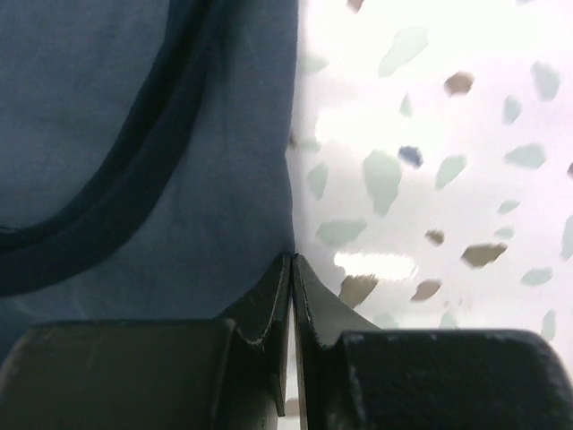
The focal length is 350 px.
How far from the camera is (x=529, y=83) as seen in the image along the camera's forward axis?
13.6 cm

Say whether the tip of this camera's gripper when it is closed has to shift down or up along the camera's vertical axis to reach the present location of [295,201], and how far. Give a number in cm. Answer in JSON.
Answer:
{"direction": "up", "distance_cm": 2.6}

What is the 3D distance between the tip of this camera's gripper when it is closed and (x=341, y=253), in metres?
0.022

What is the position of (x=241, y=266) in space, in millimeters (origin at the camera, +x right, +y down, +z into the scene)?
(-22, 20, 151)

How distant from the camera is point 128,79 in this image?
131 millimetres

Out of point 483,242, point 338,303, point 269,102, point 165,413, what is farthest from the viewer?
point 483,242

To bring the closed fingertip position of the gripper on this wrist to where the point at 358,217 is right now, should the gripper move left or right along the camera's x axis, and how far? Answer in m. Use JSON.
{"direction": "right", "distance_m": 0.029}

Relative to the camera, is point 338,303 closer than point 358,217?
Yes

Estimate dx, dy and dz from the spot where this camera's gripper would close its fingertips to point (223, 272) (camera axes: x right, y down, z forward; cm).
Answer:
(-2.9, 0.4, 0.2)

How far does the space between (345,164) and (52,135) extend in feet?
0.375

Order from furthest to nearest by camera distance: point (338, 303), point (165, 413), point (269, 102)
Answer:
1. point (269, 102)
2. point (338, 303)
3. point (165, 413)

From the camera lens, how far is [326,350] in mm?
42

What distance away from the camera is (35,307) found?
5.93 inches

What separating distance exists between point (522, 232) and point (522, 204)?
1.3 centimetres

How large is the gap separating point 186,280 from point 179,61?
87mm

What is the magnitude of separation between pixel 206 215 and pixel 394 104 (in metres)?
0.087

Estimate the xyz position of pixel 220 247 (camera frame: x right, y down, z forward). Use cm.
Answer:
(-3.1, 1.1, 14.9)

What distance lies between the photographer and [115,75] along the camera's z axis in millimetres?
130

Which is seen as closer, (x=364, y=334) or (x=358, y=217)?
(x=364, y=334)

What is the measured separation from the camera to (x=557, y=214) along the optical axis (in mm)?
151

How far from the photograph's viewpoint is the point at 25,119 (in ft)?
0.432

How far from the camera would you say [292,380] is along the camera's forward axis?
0.090 m

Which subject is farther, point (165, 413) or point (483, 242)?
point (483, 242)

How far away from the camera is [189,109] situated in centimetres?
13.3

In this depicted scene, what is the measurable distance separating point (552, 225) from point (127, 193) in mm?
180

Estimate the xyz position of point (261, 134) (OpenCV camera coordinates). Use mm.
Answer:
(-12, -33, 134)

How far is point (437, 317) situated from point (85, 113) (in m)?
0.172
